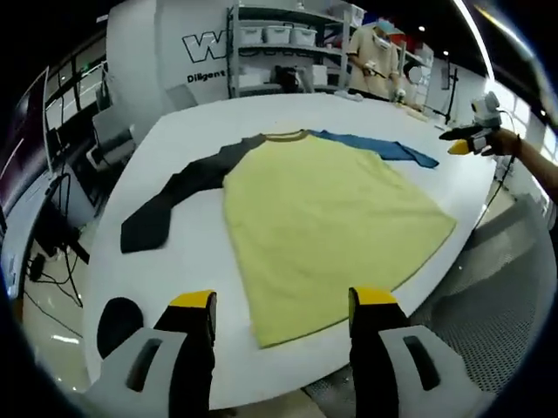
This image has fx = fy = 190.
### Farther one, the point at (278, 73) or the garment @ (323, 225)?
The point at (278, 73) is further away.

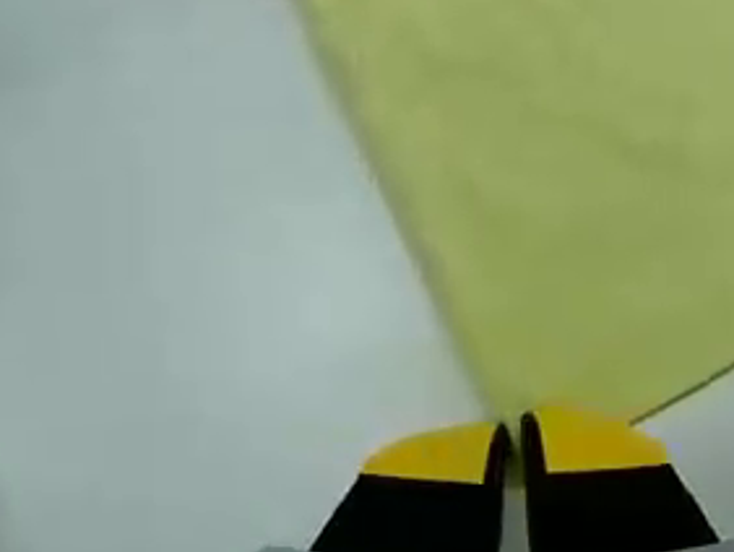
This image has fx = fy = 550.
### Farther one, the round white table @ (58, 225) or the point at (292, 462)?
The round white table @ (58, 225) is further away.

